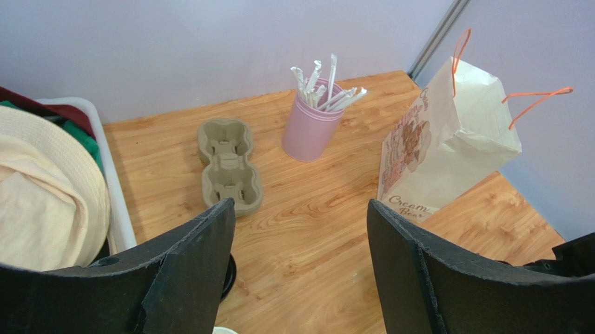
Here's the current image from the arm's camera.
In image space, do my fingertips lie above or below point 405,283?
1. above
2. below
1
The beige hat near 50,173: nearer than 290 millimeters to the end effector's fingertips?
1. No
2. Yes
1
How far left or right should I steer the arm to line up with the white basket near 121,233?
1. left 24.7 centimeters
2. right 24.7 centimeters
1
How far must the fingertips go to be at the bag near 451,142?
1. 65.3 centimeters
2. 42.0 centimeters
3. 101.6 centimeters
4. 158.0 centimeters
2
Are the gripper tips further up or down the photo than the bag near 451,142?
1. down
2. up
1
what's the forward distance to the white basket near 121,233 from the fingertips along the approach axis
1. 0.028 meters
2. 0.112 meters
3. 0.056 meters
2
